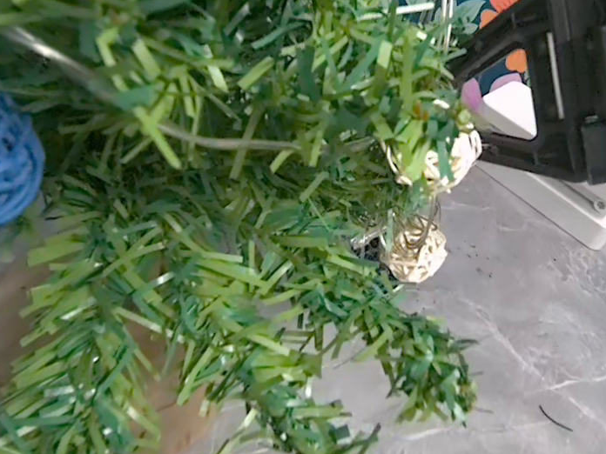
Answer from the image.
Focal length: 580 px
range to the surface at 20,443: 0.159 meters
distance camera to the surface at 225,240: 0.186 meters
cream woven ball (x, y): 430,159
